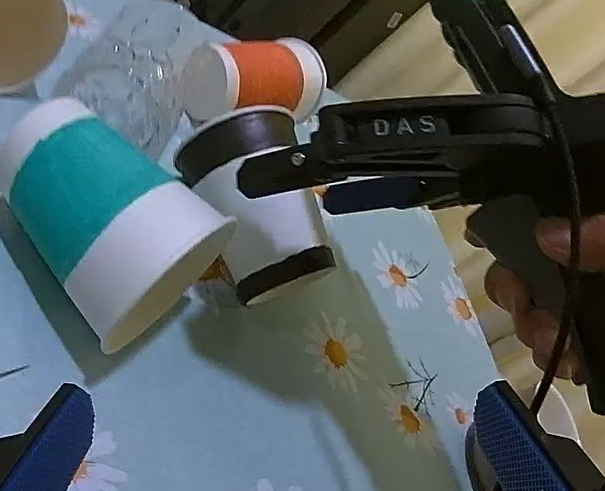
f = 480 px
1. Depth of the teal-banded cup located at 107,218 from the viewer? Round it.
6 in.
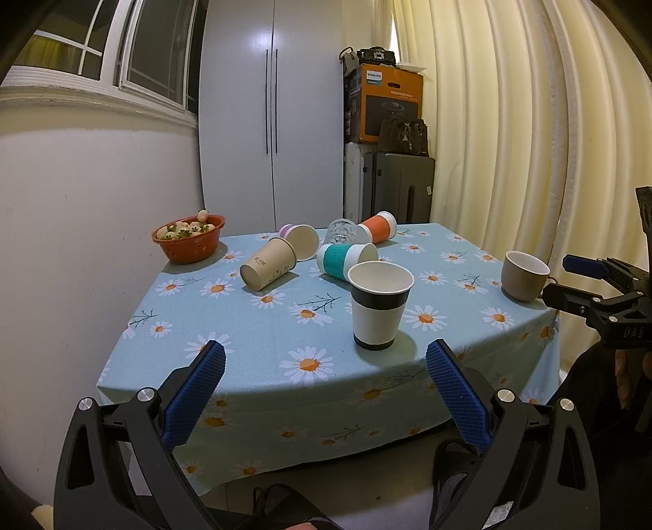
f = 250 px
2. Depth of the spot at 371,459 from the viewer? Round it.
20 in.
